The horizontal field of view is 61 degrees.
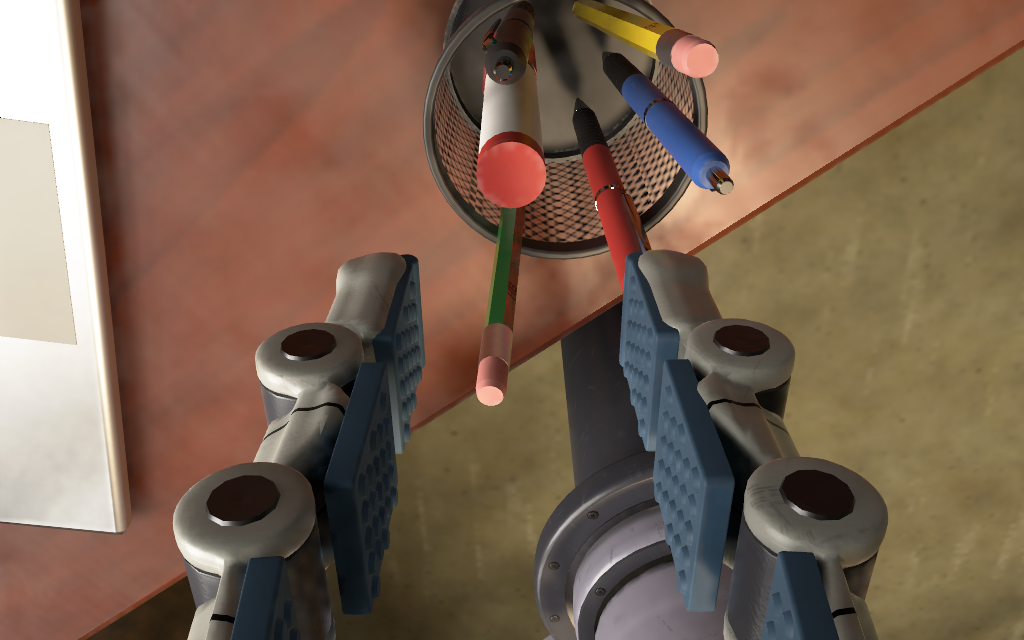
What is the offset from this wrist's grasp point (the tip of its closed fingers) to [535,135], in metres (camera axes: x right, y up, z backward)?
(0.004, 0.054, -0.082)

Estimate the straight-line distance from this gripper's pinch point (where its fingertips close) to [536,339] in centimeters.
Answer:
26.0

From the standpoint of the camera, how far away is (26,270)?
0.363 m

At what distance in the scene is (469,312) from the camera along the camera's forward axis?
392mm

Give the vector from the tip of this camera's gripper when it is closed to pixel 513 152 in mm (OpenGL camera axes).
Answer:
(-1, 48, -71)

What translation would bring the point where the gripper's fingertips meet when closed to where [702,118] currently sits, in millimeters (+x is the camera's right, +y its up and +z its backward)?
(52, 65, -108)

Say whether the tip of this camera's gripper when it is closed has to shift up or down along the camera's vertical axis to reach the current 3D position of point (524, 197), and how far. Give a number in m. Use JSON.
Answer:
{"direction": "up", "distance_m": 0.037}

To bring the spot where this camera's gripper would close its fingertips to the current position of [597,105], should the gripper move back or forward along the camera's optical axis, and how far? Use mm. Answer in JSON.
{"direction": "forward", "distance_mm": 202}

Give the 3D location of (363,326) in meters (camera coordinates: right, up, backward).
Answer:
(-0.022, -0.001, -0.127)

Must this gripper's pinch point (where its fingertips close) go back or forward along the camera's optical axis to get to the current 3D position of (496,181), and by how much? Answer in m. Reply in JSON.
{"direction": "forward", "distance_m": 0.074}

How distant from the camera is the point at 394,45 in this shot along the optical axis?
0.334m

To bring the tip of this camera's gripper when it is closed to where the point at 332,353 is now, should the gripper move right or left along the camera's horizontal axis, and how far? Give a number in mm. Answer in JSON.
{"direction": "left", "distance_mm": 27}

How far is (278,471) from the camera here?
0.325 ft

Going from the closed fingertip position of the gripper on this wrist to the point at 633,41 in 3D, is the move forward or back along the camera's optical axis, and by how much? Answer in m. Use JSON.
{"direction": "forward", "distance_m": 0.069}

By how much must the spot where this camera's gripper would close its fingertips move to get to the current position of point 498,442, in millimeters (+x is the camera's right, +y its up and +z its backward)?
(-26, -211, -1407)

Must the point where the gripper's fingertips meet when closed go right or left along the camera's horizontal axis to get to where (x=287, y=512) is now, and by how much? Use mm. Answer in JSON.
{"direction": "left", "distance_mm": 26}

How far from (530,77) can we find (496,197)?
0.072 metres

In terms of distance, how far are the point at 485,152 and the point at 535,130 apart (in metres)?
0.022

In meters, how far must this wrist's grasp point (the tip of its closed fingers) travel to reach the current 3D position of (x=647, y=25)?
0.103

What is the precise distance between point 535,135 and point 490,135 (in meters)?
0.012
